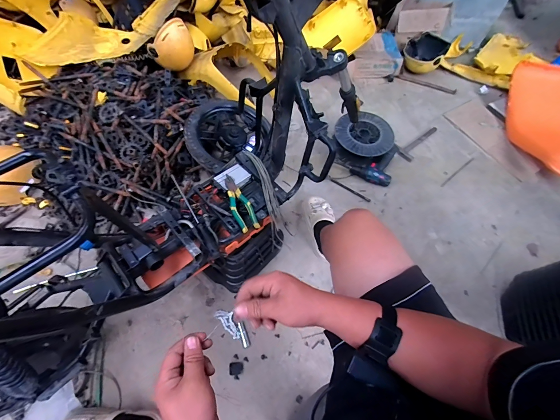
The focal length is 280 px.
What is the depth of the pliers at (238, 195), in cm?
82.9
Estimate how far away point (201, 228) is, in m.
0.798
